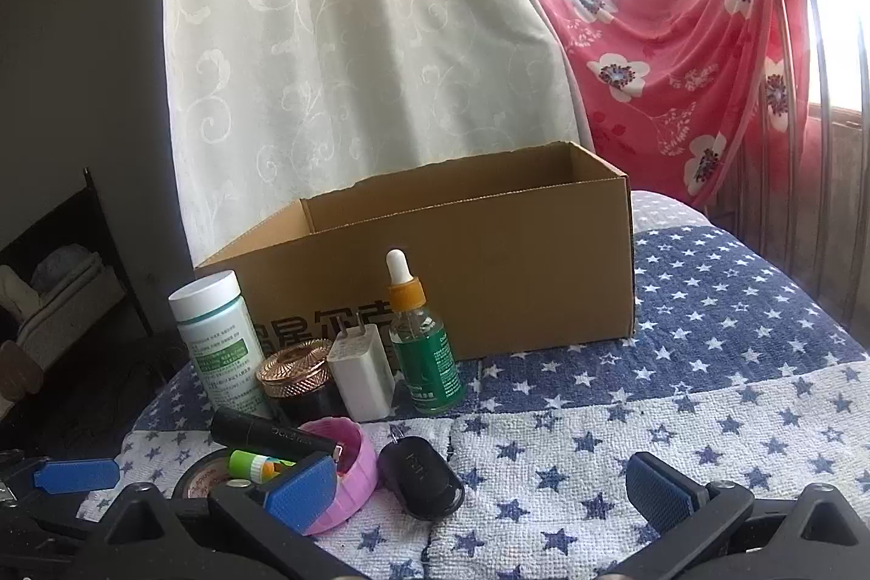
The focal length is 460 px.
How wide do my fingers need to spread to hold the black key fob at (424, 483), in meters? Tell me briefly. I'd estimate 0.029 m.
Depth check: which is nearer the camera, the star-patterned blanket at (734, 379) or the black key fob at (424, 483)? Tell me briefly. That's the black key fob.
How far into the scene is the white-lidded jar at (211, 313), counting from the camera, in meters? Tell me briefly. Looks like 0.249 m.
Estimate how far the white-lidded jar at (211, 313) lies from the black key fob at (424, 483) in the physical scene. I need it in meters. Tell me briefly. Approximately 0.174 m.
